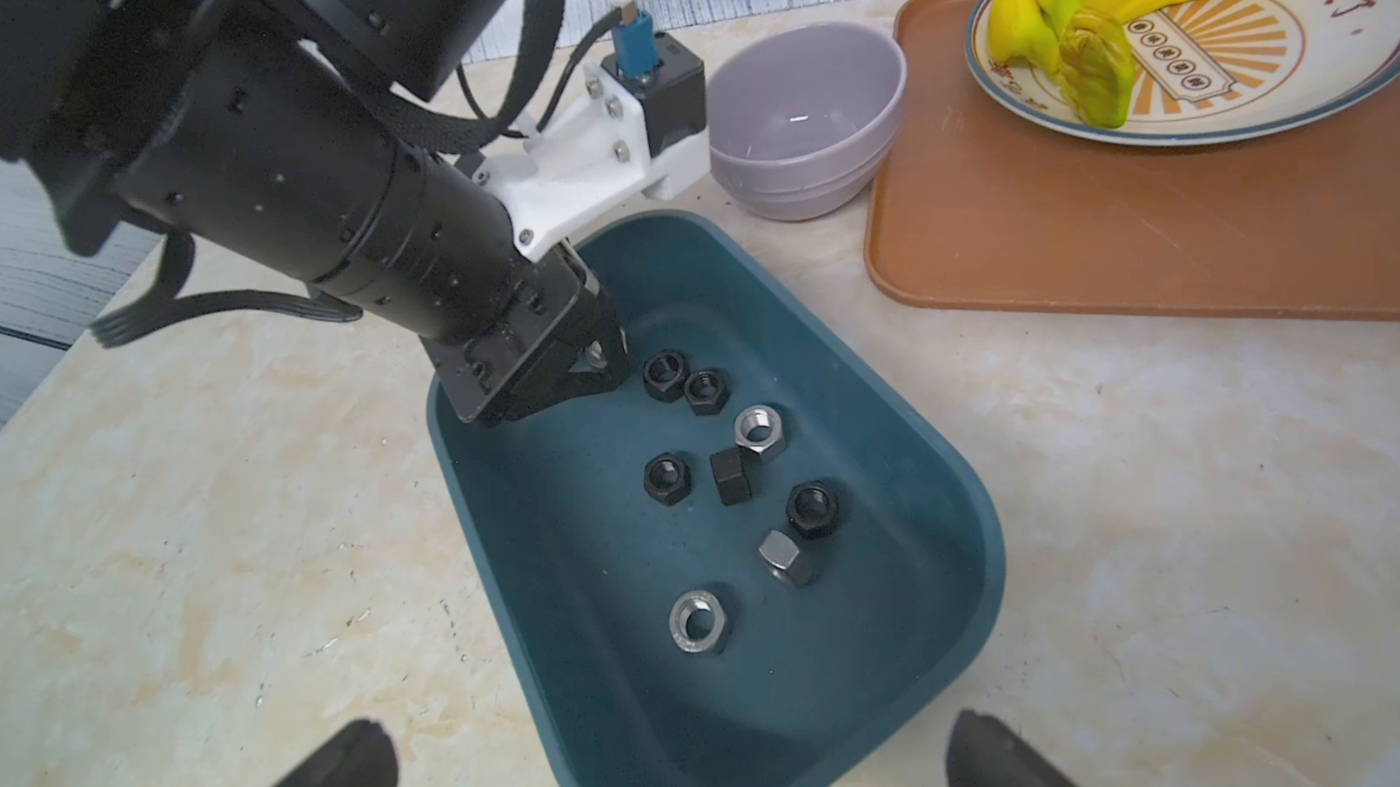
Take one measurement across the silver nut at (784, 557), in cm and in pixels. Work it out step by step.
Real span ~ 2.5 cm
Edge pixels: (765, 538), (809, 582)
Apparent span = sqrt((809 - 765)**2 + (582 - 538)**2) = 62 px
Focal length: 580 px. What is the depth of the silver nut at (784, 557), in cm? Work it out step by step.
Distance = focal length * real span / apparent span = 580 * 2.5 / 62 = 23.4 cm
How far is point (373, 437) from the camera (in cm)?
36.9
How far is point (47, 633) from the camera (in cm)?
36.7
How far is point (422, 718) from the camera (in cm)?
27.0
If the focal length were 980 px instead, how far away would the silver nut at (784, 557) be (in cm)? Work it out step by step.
Distance = focal length * real span / apparent span = 980 * 2.5 / 62 = 39.5 cm
